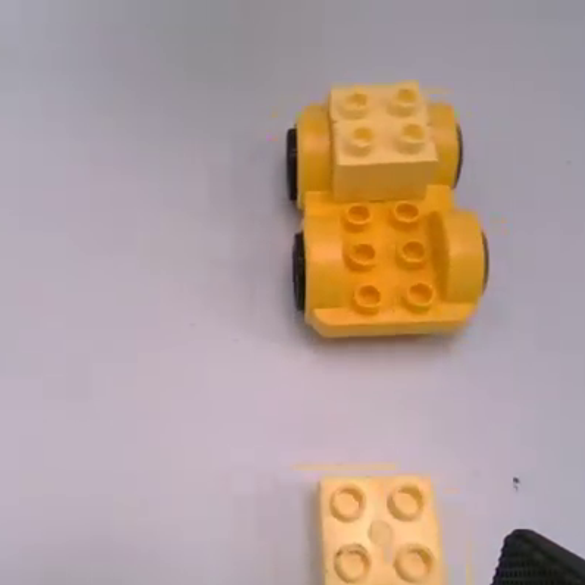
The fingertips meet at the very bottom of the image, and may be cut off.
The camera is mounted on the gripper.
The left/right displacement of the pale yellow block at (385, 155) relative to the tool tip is 0.054 meters right.
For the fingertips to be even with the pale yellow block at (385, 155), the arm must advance 0.127 meters.
